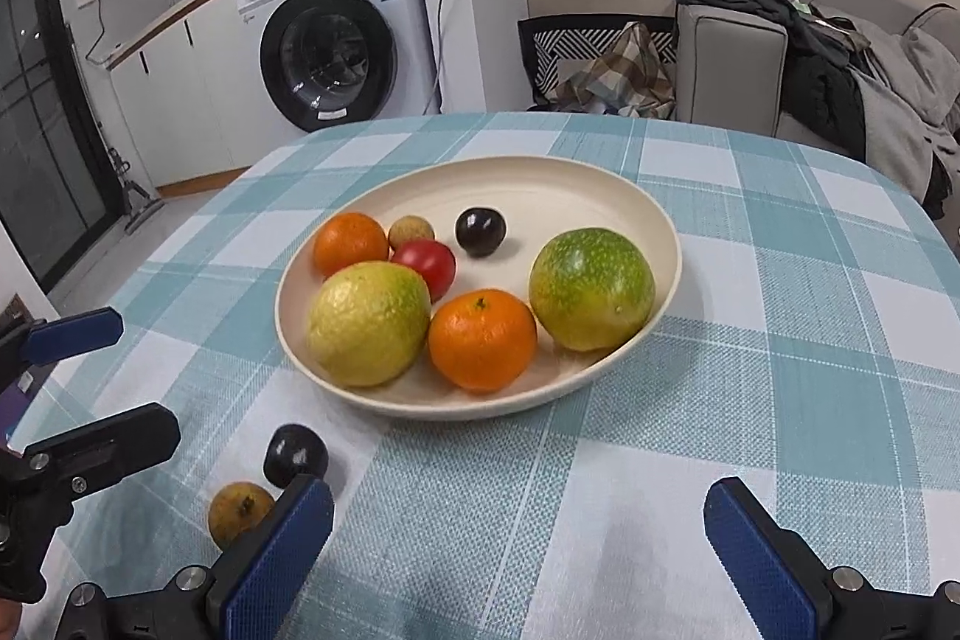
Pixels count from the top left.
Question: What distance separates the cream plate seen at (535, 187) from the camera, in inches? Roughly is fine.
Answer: 11

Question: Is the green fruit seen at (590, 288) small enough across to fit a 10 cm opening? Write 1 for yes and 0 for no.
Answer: 1

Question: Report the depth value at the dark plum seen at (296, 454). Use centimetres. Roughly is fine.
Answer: 15

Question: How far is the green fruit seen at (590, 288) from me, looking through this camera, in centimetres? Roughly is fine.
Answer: 15

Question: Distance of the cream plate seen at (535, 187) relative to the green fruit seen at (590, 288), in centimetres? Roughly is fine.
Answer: 14

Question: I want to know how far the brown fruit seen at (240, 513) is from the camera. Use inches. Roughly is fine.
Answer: 5

